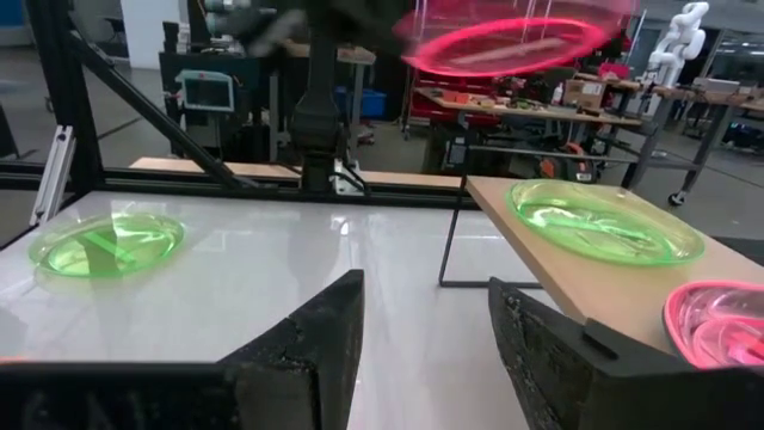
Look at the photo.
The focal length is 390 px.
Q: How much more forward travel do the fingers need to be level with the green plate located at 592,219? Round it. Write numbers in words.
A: twenty-three centimetres
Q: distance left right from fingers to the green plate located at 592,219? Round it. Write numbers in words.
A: right: eighteen centimetres
